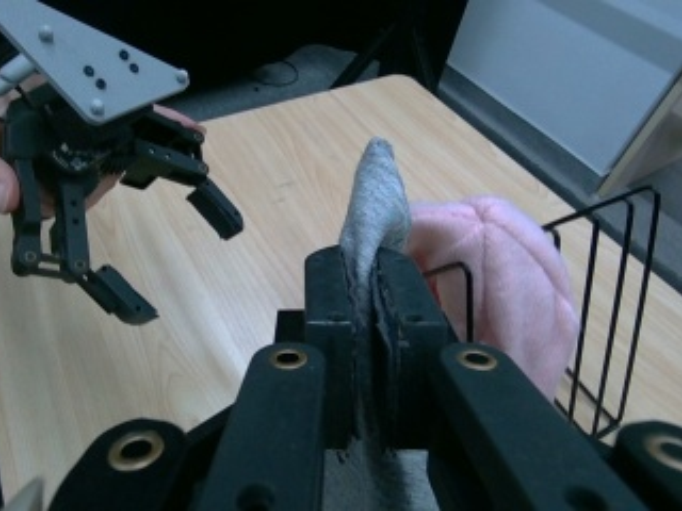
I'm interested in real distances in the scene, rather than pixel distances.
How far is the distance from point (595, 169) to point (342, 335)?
1634mm

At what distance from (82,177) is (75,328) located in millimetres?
191

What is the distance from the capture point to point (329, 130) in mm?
593

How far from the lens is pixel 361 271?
0.103 metres

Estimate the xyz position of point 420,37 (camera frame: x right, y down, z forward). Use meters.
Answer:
(0.264, -0.726, 1.547)

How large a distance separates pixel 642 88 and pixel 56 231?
1.494 m

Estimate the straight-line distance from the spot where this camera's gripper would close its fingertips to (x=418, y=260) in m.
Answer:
0.150

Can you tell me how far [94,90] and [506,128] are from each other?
1698 mm

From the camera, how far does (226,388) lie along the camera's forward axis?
359 mm

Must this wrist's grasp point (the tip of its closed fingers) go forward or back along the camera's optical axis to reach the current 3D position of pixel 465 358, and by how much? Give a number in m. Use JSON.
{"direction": "back", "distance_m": 0.041}

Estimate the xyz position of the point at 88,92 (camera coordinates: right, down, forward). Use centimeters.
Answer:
(-10.9, -7.0, 19.3)

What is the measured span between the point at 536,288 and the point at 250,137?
421 millimetres

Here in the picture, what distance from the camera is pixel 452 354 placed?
7.1cm

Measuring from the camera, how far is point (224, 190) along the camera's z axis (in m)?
0.501

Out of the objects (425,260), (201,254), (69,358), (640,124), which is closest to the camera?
(425,260)

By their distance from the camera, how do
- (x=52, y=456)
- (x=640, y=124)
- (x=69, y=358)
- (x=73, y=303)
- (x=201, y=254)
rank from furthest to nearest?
(x=640, y=124)
(x=201, y=254)
(x=73, y=303)
(x=69, y=358)
(x=52, y=456)

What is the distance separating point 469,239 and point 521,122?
5.175 feet

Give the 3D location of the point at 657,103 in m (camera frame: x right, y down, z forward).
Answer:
(0.844, -0.408, 1.273)

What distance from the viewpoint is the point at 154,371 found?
1.180ft

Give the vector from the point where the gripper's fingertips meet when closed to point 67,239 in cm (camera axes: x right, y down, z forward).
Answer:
(-14.0, -1.5, 11.2)

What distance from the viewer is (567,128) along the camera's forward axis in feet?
4.961

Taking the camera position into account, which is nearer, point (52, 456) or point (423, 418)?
point (423, 418)

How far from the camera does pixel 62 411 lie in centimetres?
33.1

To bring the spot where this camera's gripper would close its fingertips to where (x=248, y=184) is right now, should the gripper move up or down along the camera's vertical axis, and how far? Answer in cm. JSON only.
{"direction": "up", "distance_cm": 8.6}

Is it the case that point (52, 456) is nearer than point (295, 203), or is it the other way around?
point (52, 456)

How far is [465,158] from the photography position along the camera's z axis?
588 millimetres

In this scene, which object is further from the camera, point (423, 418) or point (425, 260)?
point (425, 260)
